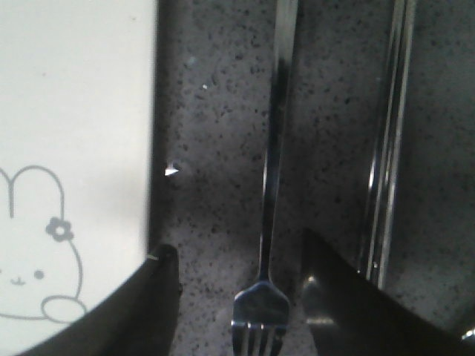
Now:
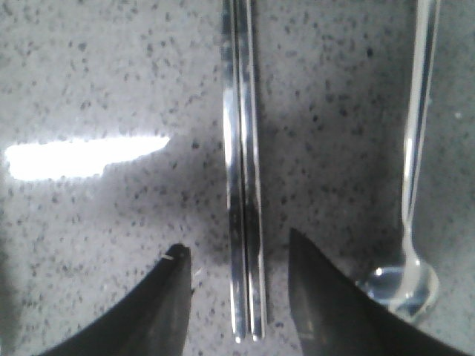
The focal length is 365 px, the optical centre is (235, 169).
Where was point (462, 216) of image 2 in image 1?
out of view
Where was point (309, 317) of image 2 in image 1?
on the gripper
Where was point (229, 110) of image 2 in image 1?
[372, 173]
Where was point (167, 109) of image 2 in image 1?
[321, 167]
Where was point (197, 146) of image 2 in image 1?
[339, 199]
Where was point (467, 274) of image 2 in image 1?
out of view
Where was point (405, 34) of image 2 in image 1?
out of view
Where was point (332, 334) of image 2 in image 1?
on the gripper
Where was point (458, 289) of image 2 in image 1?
out of view
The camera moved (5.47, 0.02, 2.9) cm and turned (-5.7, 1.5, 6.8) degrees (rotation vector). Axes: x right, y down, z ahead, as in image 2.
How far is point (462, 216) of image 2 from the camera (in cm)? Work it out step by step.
Same point in image 1: out of view, so can't triangulate
Estimated depth ~ 14.0 cm
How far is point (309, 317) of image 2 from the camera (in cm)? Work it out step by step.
Same point in image 1: it moves with the camera, so can't triangulate
Estimated depth ~ 9.4 cm
